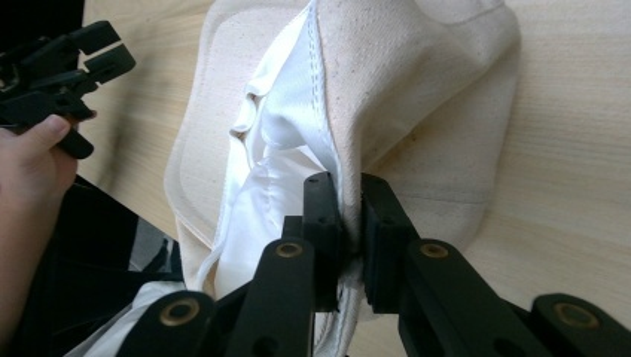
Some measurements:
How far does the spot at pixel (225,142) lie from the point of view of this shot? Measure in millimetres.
274 mm

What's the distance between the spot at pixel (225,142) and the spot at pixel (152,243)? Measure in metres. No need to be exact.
1.22 m

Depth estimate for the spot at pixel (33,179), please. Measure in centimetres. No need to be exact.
32 cm

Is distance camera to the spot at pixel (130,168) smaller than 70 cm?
yes

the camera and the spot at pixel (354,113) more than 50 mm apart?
yes

